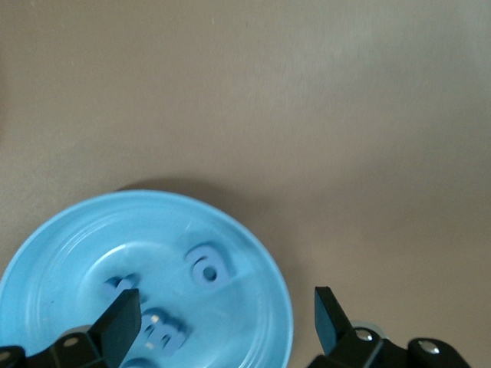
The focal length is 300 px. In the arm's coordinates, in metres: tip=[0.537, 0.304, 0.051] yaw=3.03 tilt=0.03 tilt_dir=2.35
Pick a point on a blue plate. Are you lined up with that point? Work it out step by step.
Blue plate: at (217, 307)
Where the gripper would land: (229, 259)
Offset right in the image ≈ -0.010 m
Offset up in the image ≈ -0.037 m
Image right, in the arm's axes = (cos(yaw), sin(yaw)) = (cos(3.03), sin(3.03)) = (-0.994, 0.111)
Image up, in the arm's axes = (-sin(yaw), cos(yaw)) = (-0.111, -0.994)
Move = offset right · image right + offset up · image up = -0.010 · (-0.994, 0.111) + (-0.037) · (-0.111, -0.994) = (0.014, 0.036) m
Target = tip + move = (0.537, 0.304) + (0.014, 0.036) = (0.551, 0.340) m
Length of the move = √(0.014² + 0.036²) = 0.039 m
Lined up (within 0.02 m)? 0.039 ≥ 0.02, so no
